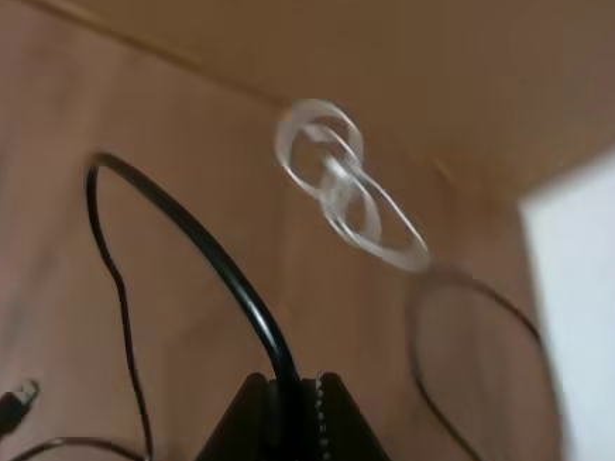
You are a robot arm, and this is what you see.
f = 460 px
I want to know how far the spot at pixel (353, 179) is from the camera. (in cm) 52.2
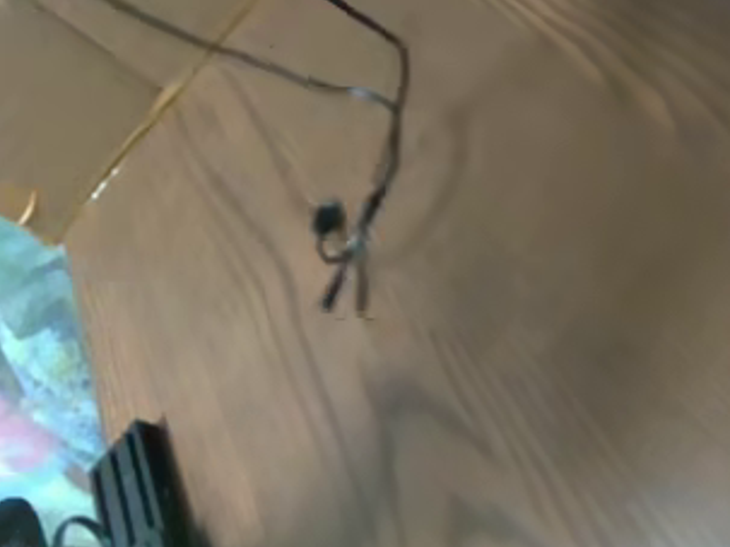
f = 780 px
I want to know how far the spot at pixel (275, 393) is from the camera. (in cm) 52.2
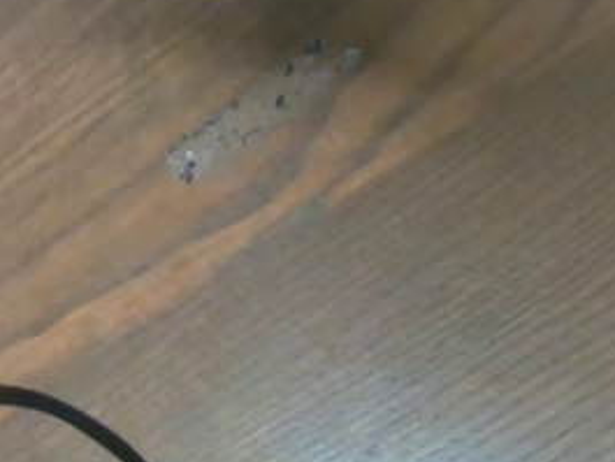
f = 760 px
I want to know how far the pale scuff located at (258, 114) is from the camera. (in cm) 28.4
